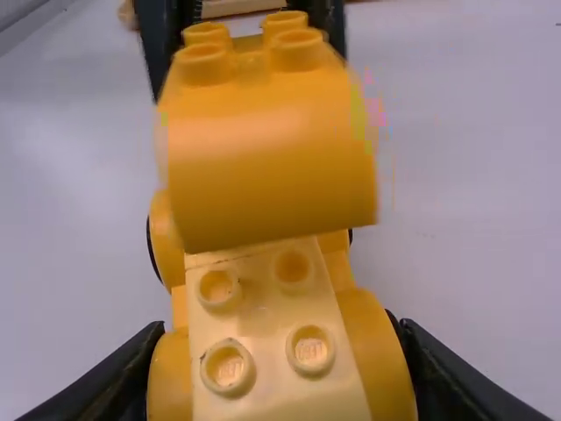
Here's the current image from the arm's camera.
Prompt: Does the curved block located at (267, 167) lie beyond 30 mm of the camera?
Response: yes

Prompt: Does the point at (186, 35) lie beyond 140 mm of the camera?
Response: no

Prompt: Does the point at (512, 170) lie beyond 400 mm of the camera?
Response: no

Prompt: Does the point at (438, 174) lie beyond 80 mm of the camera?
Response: yes

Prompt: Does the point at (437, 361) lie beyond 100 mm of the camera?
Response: no

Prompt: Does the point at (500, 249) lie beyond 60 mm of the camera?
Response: yes

